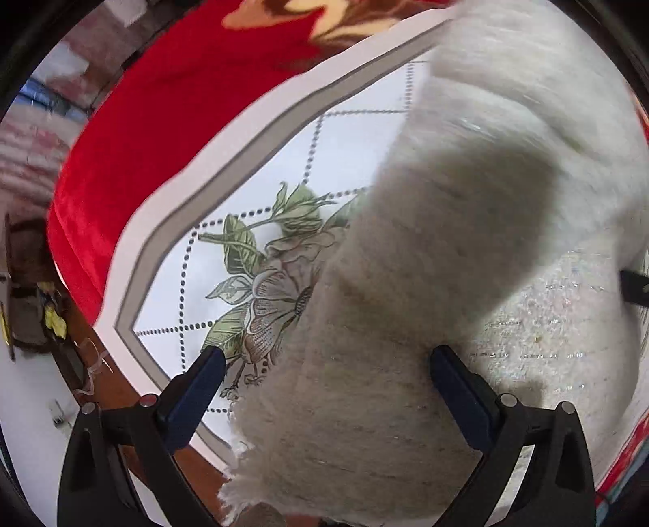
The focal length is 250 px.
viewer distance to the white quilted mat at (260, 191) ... 11.9 centimetres
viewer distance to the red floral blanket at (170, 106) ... 12.3 centimetres
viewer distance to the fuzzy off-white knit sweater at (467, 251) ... 10.6 centimetres
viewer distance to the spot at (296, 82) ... 11.8 centimetres
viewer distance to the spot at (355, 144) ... 11.7 centimetres
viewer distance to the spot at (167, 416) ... 5.5 centimetres
